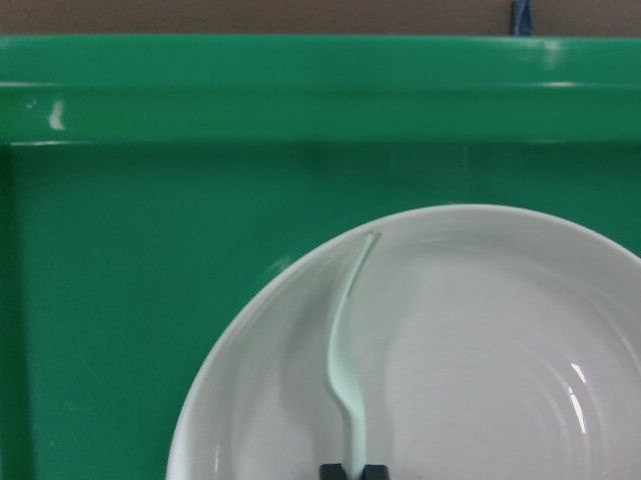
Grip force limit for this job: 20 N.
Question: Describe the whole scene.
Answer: A shiny white round dish sits in a green tray with a raised rim. A thin, pale mint-coloured utensil, seen edge-on, extends over the dish from dark gripper tips at the bottom edge. A brownish surface and a small dark blue item show beyond the tray at the top.

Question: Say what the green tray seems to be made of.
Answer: Glossy plastic

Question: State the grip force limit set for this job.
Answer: The grip force limit is 20 N.

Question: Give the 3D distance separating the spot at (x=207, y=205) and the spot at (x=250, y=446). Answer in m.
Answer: roughly 0.081 m

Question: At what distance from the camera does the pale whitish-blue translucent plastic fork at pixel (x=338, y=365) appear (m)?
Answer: roughly 0.153 m

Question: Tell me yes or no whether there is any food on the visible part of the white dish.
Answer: No, the visible part of the dish has no food on it.

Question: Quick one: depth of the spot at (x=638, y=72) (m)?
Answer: roughly 0.127 m

